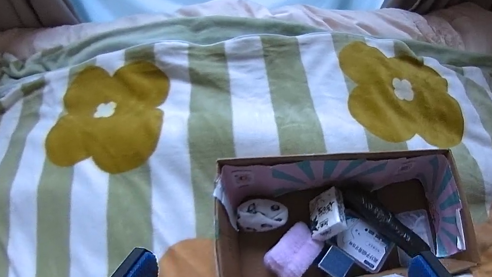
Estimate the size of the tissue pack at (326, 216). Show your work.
Physical size ≈ 6.6 cm
Opposite edges: (323, 191), (330, 238)
Size in pixels = √((330 − 323)² + (238 − 191)²) = 48 px
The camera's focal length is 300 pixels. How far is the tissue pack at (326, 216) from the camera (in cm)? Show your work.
Distance from the camera = focal length × physical size / size in pixels = 300 × 6.6 / 48 = 41.2 cm
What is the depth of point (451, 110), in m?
0.52
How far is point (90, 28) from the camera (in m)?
0.58
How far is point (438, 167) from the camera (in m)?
0.40
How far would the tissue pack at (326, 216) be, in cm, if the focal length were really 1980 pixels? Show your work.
Distance from the camera = focal length × physical size / size in pixels = 1980 × 6.6 / 48 = 272.2 cm
